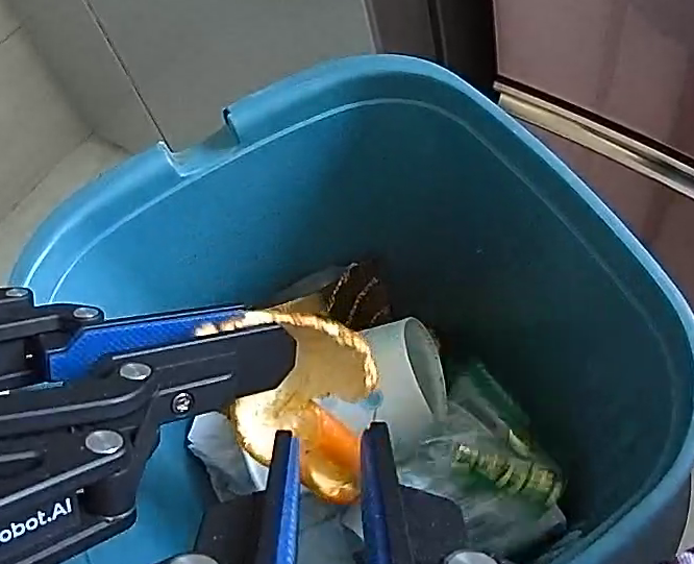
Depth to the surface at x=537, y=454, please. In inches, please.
10.2
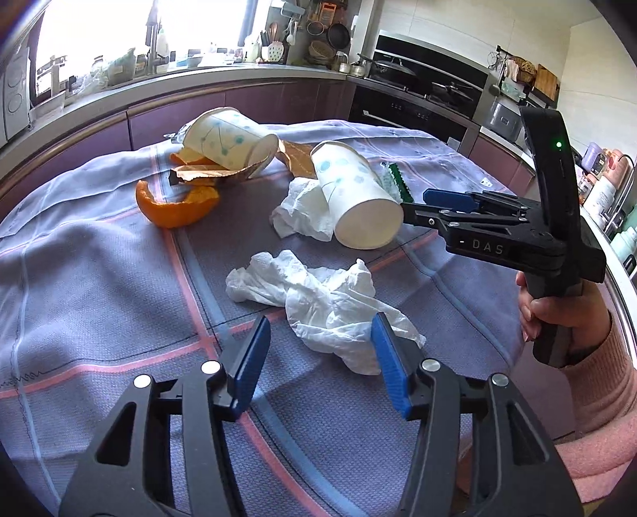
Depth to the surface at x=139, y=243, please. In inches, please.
5.9
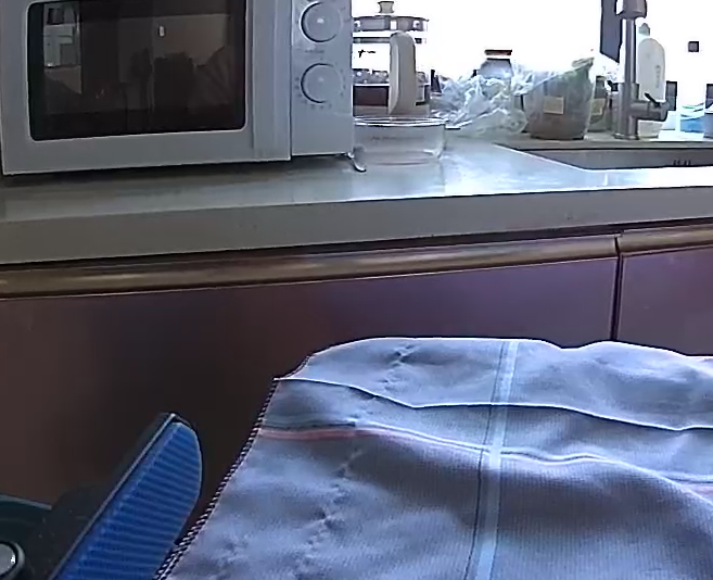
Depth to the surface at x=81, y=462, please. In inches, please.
26.1
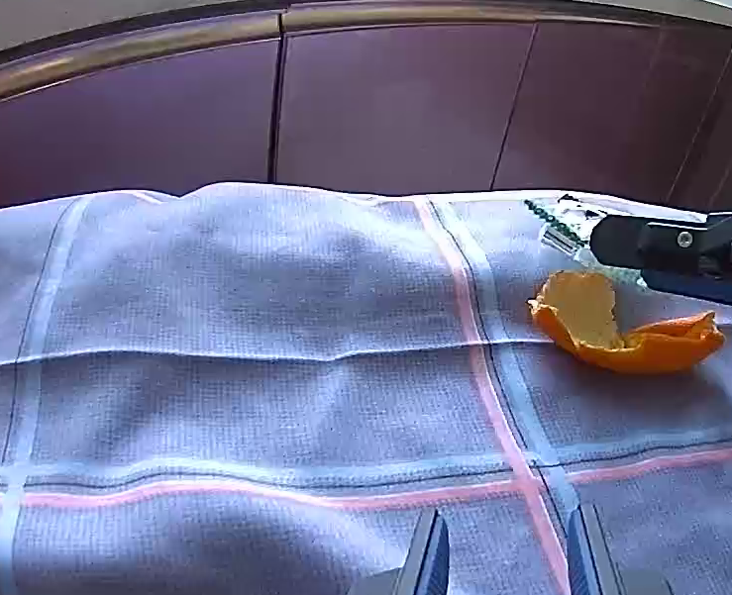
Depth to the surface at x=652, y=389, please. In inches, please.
9.0
